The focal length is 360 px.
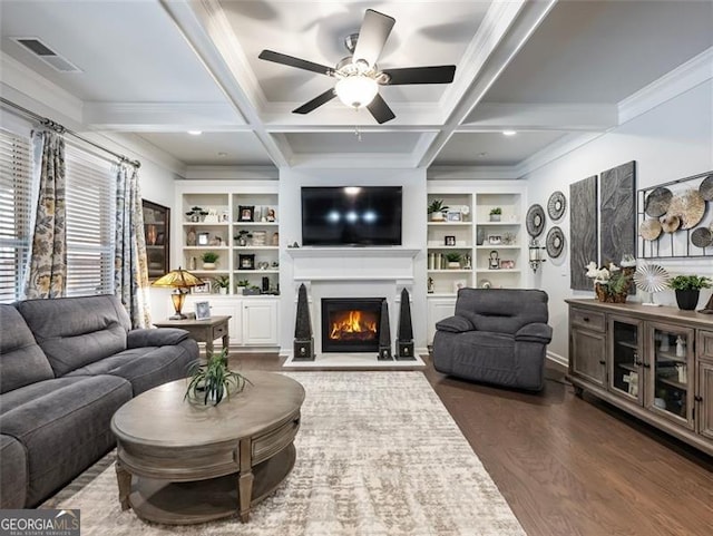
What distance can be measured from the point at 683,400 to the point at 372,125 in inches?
131

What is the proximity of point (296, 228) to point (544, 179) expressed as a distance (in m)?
3.64

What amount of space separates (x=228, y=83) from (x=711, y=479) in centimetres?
419

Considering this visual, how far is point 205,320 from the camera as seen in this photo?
4223 millimetres

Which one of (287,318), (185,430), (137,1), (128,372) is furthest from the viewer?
(287,318)

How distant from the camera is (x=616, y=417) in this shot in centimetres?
315

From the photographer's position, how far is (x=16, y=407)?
2.04m

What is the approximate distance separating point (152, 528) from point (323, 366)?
9.93 feet

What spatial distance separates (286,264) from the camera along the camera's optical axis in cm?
533

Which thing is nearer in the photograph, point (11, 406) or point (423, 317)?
point (11, 406)

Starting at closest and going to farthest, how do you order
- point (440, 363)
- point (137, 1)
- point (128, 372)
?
point (137, 1) < point (128, 372) < point (440, 363)

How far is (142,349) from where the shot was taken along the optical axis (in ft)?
11.2

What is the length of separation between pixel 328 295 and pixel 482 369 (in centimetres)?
238

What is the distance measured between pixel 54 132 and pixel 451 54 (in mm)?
3444

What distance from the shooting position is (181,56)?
2.75 meters

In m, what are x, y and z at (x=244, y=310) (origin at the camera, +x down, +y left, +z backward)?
(0.63, 1.67, -5.44)

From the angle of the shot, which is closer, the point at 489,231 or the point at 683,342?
the point at 683,342

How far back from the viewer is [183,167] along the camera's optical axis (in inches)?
227

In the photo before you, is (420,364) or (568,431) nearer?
(568,431)

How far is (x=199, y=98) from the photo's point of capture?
346 cm

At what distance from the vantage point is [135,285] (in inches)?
166

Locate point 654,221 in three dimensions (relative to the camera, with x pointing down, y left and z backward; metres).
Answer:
(-0.42, -2.69, -3.28)

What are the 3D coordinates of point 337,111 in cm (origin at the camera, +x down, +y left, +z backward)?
(-155, 19, -362)
